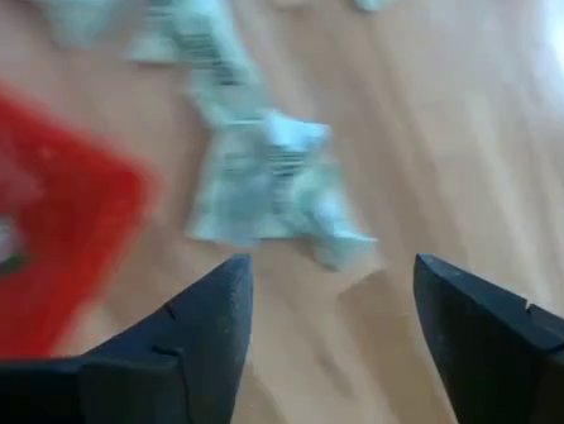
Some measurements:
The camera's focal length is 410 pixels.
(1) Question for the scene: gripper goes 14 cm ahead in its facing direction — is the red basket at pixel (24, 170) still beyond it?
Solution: no
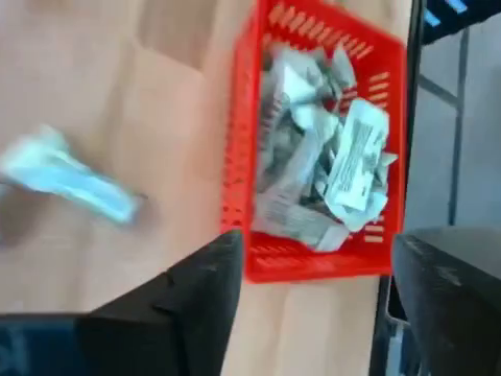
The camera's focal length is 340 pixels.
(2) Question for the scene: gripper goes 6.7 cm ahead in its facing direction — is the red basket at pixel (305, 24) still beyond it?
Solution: yes
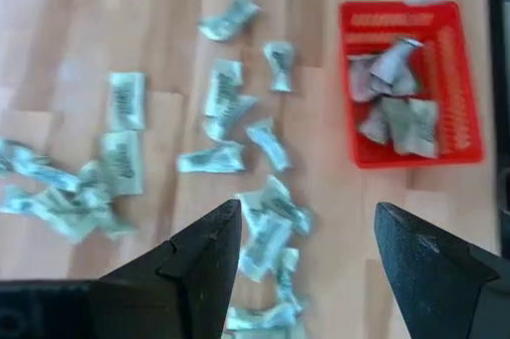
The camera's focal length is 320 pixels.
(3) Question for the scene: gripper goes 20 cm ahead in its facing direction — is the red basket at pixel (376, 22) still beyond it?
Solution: yes
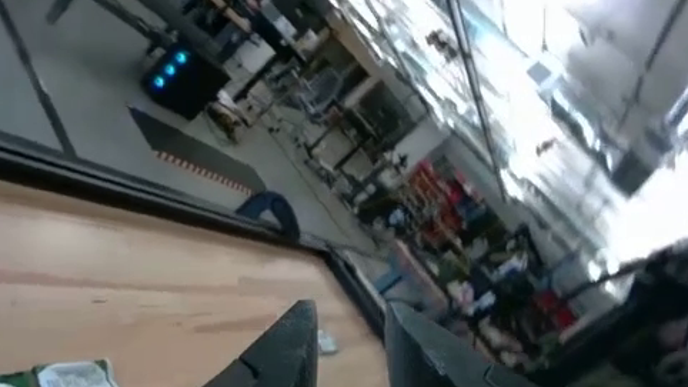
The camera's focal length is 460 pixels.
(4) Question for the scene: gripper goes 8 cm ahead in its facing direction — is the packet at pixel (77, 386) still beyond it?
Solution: yes
